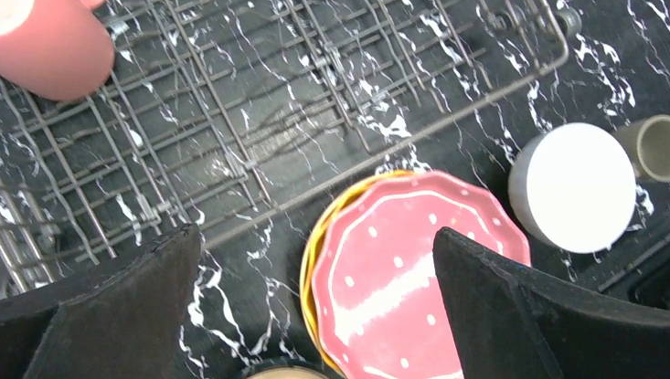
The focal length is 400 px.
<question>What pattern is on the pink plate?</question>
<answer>Dots</answer>
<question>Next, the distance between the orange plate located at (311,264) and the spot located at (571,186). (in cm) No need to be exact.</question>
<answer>approx. 25 centimeters</answer>
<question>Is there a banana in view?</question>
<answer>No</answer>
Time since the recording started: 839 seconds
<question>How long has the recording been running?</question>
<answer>The recording has been running for 839 seconds.</answer>
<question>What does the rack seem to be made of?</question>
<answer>The rack seems to be made of metal wire.</answer>
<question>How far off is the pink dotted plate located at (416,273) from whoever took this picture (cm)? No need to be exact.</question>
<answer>approx. 35 centimeters</answer>
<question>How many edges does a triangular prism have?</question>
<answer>Nine edges</answer>
